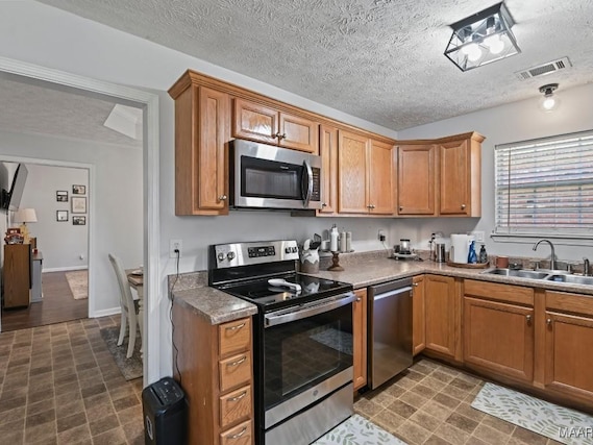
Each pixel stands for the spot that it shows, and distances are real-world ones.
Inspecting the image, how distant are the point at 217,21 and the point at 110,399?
9.32ft

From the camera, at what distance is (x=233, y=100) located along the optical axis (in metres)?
2.03

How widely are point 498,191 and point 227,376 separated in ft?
10.4

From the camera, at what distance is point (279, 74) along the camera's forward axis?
2.46m

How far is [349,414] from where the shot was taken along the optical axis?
7.11ft

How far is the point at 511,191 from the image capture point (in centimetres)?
313

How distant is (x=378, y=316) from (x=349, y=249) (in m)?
0.78

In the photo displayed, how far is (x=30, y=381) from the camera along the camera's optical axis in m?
2.60

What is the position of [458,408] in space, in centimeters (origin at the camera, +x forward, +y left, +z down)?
(228, -120, 138)

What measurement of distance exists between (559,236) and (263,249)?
2689 mm

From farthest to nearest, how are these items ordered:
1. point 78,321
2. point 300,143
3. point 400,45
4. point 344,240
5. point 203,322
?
point 78,321, point 344,240, point 300,143, point 400,45, point 203,322

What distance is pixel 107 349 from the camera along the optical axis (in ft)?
10.6

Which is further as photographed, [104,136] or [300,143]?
[104,136]

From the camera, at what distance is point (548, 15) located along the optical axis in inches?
69.0

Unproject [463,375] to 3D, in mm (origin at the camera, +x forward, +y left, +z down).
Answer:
(2747, -1494, 1376)

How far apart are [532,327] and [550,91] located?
2045mm

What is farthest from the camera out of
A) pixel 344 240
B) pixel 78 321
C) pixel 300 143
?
pixel 78 321

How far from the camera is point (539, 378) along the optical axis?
2.34 metres

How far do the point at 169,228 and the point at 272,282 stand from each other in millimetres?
816

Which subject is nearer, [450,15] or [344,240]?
[450,15]

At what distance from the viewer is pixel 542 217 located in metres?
2.93

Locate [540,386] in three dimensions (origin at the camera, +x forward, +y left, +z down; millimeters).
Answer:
(2337, -1852, 1245)

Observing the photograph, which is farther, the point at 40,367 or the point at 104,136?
the point at 104,136
